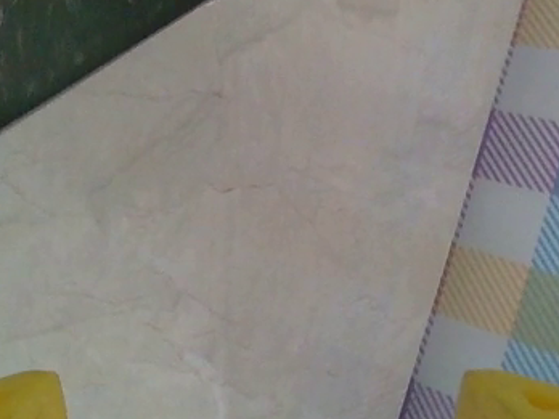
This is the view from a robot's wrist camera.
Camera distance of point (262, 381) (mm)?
432 millimeters

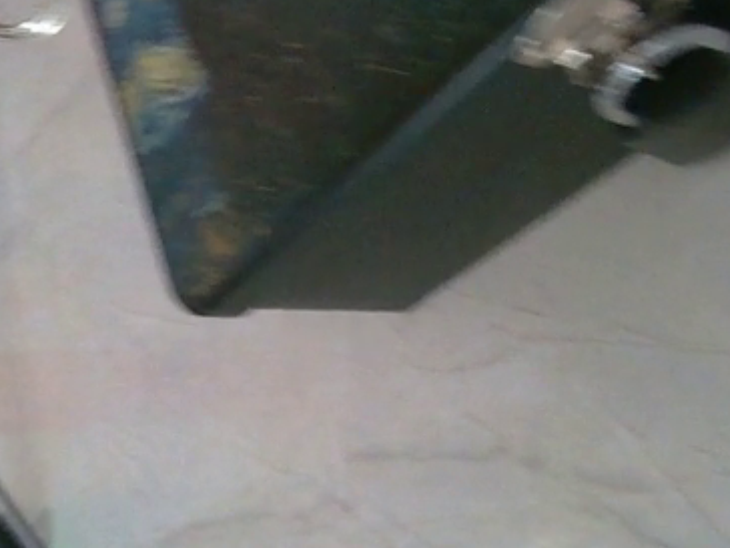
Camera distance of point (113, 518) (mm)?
387 millimeters

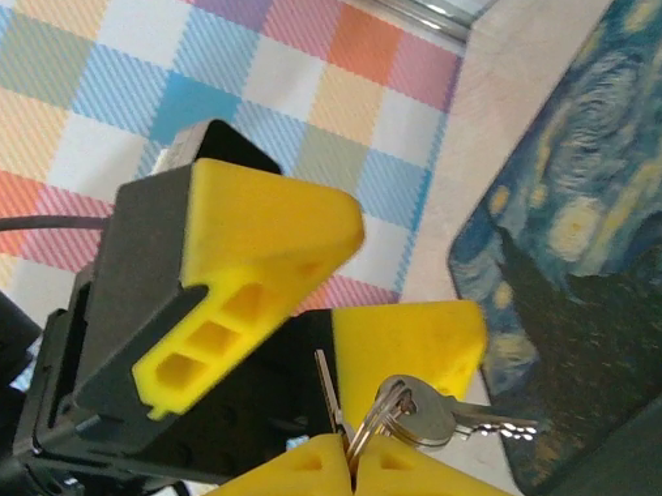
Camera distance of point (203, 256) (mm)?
100 millimeters

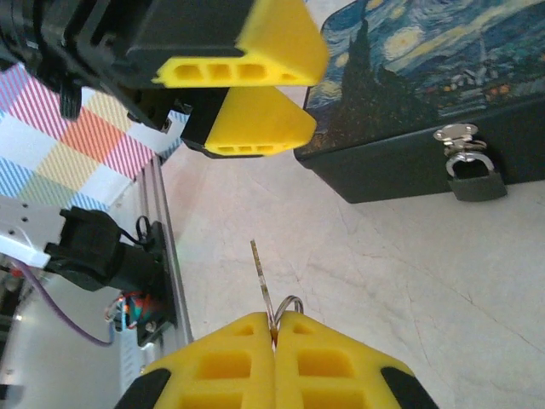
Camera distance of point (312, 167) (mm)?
275 millimeters

